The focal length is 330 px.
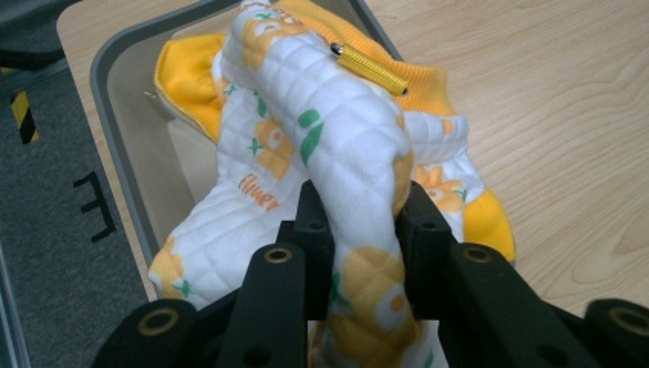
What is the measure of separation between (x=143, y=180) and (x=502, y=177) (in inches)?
11.12

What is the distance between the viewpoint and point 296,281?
0.063m

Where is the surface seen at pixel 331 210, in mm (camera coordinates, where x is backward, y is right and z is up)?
(-80, 2, -6)

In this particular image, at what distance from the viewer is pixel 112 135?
0.212 meters

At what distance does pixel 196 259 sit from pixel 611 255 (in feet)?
1.035

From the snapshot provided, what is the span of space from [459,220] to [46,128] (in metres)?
1.276

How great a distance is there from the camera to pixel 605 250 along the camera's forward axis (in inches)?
10.43

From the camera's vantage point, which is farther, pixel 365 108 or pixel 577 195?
pixel 577 195

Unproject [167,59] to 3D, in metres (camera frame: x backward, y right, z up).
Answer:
(-0.172, -0.082, 0.065)

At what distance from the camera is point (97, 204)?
937 mm

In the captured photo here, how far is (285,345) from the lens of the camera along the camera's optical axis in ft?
0.163

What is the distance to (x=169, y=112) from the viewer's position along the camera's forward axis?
11.89 inches

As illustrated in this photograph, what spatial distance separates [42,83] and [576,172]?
1389 millimetres

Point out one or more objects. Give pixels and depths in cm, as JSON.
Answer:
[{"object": "yellow-black hazard strip", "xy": [23, 115], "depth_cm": 102.2}]

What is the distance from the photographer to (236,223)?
0.376ft

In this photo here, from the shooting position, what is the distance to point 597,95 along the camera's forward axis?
11.85 inches

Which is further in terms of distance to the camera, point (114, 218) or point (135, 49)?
point (114, 218)

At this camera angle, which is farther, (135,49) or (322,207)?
(135,49)
